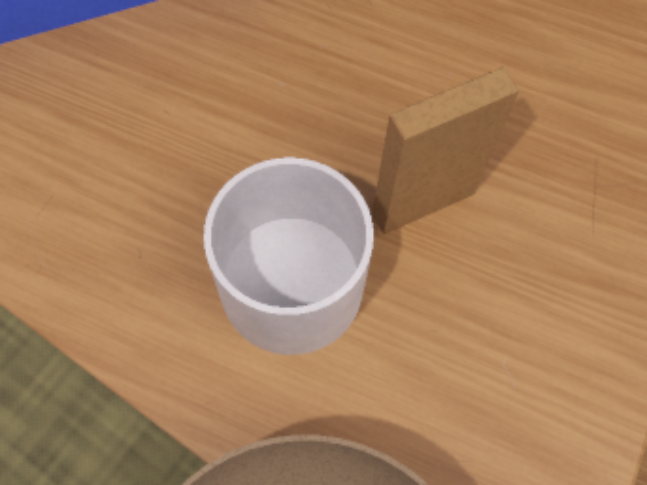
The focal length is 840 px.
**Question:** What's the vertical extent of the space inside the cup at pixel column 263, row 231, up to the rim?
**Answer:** 6 cm

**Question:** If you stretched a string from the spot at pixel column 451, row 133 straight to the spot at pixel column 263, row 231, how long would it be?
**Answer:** 11 cm

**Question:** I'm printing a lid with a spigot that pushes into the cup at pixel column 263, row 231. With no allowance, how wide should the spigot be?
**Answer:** 6 cm

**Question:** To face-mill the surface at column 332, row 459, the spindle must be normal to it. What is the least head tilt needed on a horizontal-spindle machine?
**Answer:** 15 deg

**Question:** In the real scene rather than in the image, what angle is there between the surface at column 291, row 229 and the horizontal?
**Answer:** 2 deg

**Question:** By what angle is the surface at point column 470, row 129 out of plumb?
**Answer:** 0 deg

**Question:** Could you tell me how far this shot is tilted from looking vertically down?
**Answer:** 22 deg

